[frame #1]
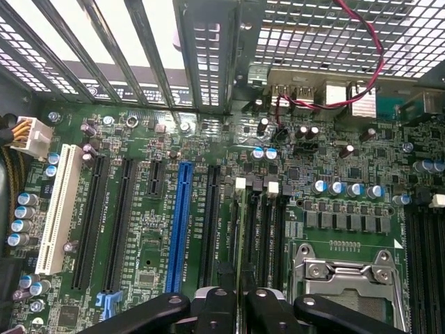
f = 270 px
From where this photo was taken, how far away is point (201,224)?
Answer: 0.194 meters.
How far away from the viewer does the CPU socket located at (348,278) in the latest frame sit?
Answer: It's about 0.181 meters away.
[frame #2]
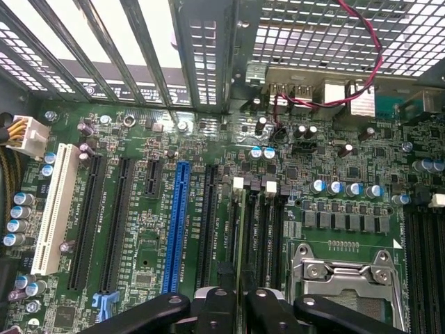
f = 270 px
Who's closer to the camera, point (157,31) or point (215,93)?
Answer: Should be point (157,31).
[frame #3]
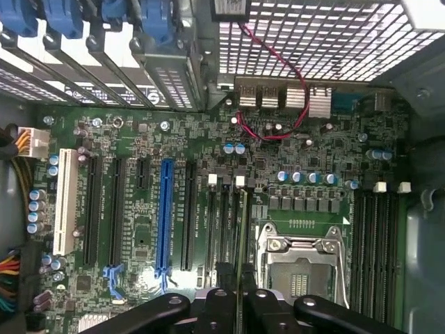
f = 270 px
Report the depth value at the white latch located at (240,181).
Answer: About 0.216 meters.
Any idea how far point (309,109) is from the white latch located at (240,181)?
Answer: I get 0.077 meters.
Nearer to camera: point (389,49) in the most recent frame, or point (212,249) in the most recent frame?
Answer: That's point (389,49) in the most recent frame.
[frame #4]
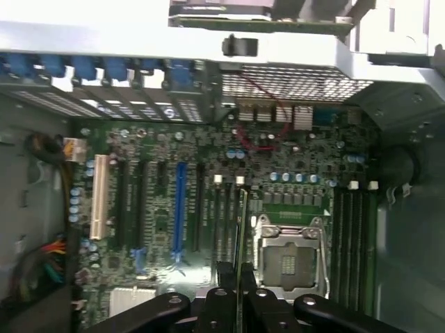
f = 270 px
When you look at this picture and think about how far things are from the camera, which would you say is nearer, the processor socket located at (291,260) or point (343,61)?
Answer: Point (343,61).
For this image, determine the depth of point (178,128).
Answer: 0.293 meters, roughly.
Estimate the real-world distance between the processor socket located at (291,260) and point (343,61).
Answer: Straight line: 0.207 meters.
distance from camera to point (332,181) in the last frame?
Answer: It's roughly 0.285 meters from the lens.
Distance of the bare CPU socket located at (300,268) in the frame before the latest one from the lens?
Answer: The bare CPU socket located at (300,268) in the frame before the latest one sits about 0.231 meters away.
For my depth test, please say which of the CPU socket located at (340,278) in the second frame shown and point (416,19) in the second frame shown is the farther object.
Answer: The CPU socket located at (340,278) in the second frame shown lies farther out.
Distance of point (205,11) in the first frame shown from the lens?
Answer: It's about 0.113 meters away.
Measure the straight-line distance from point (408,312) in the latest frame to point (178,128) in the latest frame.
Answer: They're about 0.275 meters apart.
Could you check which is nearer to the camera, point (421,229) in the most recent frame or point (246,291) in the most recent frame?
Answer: Point (246,291) in the most recent frame.
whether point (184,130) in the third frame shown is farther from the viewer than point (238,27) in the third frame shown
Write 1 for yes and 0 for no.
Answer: 1
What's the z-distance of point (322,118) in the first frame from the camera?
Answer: 0.208 meters.
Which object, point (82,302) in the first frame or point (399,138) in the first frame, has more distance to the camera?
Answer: The more distant is point (399,138) in the first frame.
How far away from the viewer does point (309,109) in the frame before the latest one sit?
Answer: About 0.208 meters.
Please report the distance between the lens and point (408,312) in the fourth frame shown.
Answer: About 0.236 meters.
